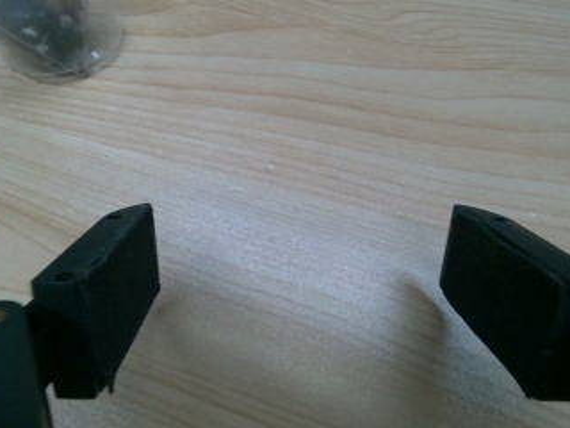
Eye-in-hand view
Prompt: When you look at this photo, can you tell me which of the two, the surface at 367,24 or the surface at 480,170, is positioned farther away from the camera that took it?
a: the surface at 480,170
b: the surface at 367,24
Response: b: the surface at 367,24

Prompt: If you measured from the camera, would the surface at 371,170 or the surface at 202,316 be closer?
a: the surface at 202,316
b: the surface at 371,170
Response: a: the surface at 202,316

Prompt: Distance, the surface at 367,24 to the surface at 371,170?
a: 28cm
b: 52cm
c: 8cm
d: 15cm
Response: c: 8cm

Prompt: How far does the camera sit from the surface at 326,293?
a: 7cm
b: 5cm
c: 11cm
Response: c: 11cm

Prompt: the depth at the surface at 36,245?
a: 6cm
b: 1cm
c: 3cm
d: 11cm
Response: d: 11cm

